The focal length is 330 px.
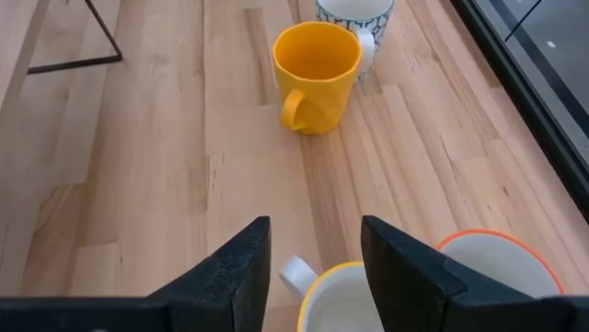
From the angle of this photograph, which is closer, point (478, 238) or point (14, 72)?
point (478, 238)

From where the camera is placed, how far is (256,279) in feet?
0.260

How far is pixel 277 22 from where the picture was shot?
508 mm

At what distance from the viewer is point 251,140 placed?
39.6 centimetres

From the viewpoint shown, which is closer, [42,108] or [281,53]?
[281,53]

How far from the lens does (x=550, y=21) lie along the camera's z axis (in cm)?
183.0

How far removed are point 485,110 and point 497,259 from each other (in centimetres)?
25.5

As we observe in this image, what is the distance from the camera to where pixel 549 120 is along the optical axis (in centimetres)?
37.8

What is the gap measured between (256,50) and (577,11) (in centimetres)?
228.8

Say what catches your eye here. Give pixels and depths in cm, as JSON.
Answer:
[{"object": "orange mug", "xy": [316, 63], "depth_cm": 37.8}]

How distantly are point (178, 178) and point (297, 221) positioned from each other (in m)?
0.145

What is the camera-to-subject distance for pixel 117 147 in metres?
0.393

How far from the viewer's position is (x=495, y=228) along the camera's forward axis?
33.6cm

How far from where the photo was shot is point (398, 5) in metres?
0.527

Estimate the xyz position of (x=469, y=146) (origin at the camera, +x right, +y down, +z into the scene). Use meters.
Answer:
(0.209, -0.023, 0.387)

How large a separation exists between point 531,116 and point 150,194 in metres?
0.459

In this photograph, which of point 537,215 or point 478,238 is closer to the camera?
point 478,238

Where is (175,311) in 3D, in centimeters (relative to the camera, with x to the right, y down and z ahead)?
(-1.4, 1.6, 3.6)
